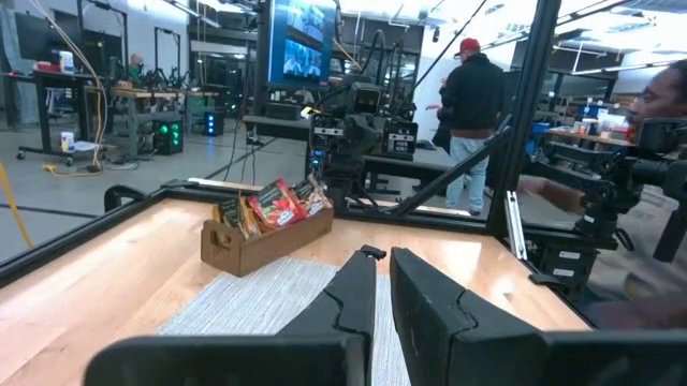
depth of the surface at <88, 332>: 34 centimetres
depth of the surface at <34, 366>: 29 centimetres
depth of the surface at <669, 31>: 405 centimetres
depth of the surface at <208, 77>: 503 centimetres
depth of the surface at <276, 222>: 54 centimetres
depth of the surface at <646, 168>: 64 centimetres
